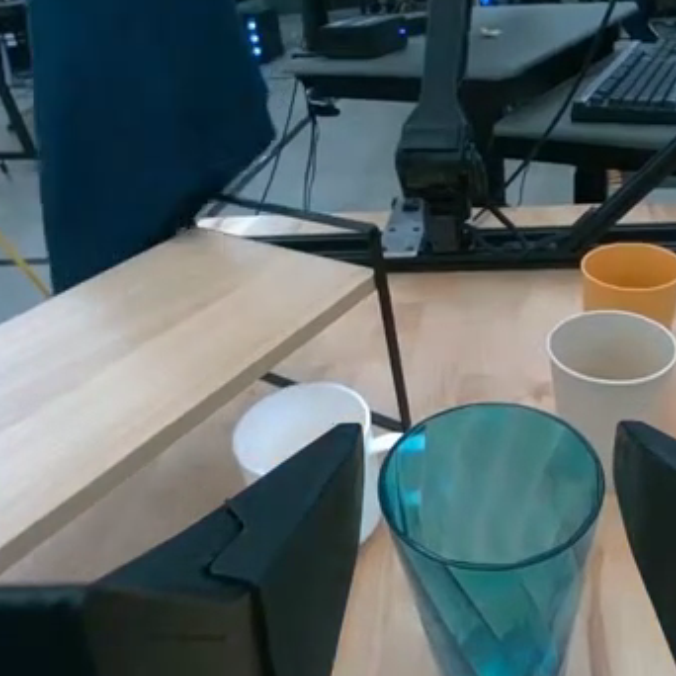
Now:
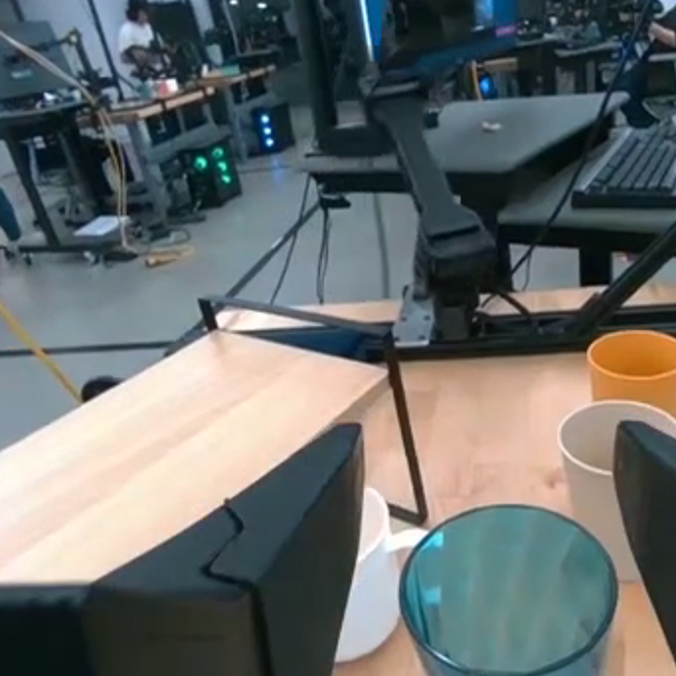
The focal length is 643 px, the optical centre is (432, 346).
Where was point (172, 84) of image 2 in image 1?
out of view
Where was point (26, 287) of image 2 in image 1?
[3, 195]
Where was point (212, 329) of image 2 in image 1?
[190, 227]
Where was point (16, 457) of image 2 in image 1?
out of view
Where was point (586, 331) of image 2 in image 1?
[578, 247]
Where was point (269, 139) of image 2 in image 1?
[257, 48]
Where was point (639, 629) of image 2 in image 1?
[618, 537]
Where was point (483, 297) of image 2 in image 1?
[475, 211]
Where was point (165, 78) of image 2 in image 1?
out of view
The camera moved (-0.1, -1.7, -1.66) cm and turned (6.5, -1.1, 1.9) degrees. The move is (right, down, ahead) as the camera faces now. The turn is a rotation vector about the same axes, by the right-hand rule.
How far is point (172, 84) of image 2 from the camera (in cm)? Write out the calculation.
In image 1: out of view, so can't triangulate
Depth by eye ≈ 446.5 cm
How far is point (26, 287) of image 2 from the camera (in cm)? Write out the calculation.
In image 1: (3, 195)
Lens distortion: small
Without the rotation = (3, 195) rotated by (-6.5, 1.1, -1.9) degrees = (25, 285)
Shift in y = 285 - 287 = -2 px, too small to triangulate
Depth by eye ≈ 390.2 cm
